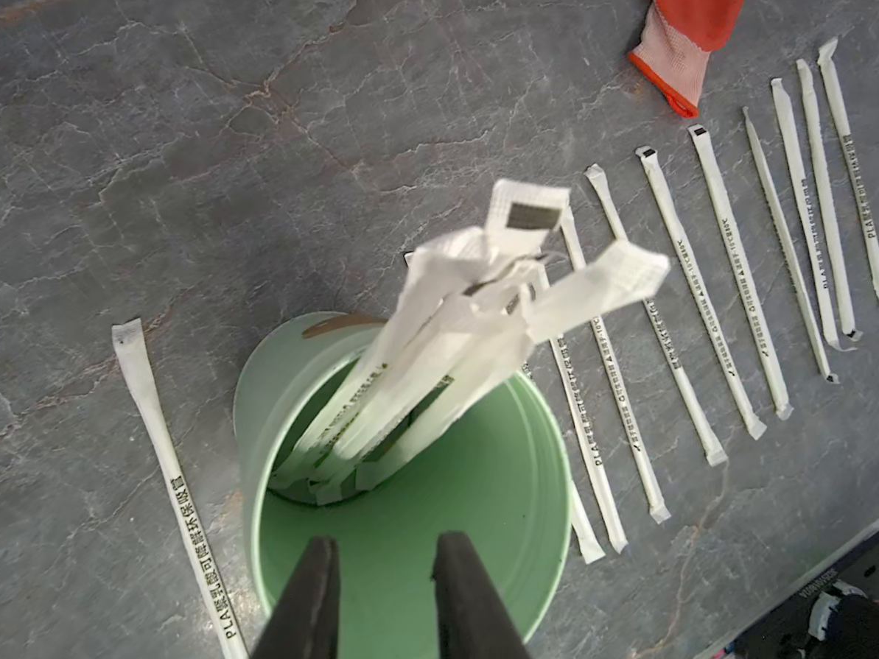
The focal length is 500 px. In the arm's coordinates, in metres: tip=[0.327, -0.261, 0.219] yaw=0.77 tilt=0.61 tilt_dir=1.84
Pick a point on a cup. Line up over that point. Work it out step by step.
Cup: pixel (494, 497)
Where the gripper would land: (266, 397)
Error right in the image ~ 0.077 m
Error up in the image ~ -0.023 m
Image right, in the arm's axes = (cos(yaw), sin(yaw)) = (cos(0.77), sin(0.77)) = (0.718, 0.696)
Image up, in the arm's axes = (-sin(yaw), cos(yaw)) = (-0.696, 0.718)
Move = error right * image right + error up * image up = 0.077 * (0.718, 0.696) + (-0.023) * (-0.696, 0.718) = (0.071, 0.037) m
Goal = tip + move = (0.327, -0.261) + (0.071, 0.037) = (0.398, -0.224) m
Length of the move = sqrt(0.071**2 + 0.037**2) = 0.080 m
Lined up before the move (within 0.02 m)? 0.080 >= 0.02, so no
